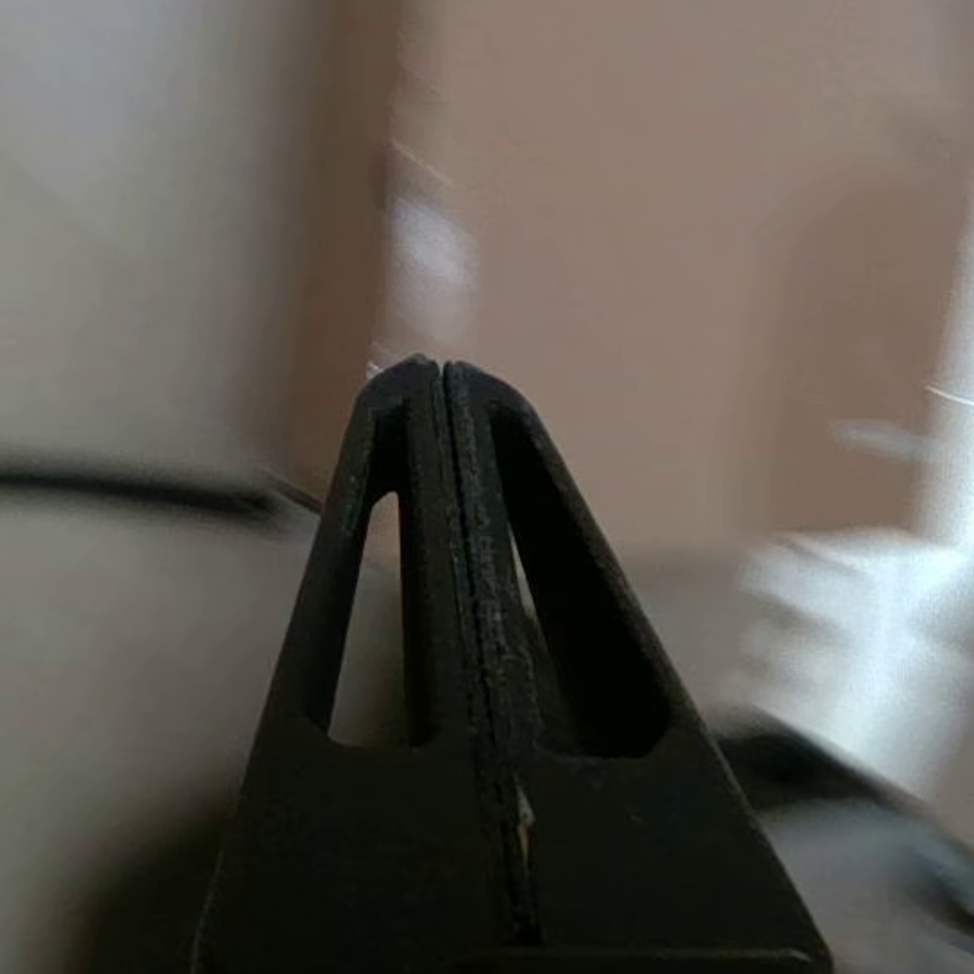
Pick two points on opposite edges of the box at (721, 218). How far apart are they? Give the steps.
Actual span ~ 33.7 cm
Edges: (318, 127), (954, 272)
Span in pixels = sqrt((954 - 318)**2 + (272 - 127)**2) = 652 px
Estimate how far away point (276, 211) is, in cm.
58.6
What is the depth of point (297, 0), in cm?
55.8
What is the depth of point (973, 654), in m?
0.881
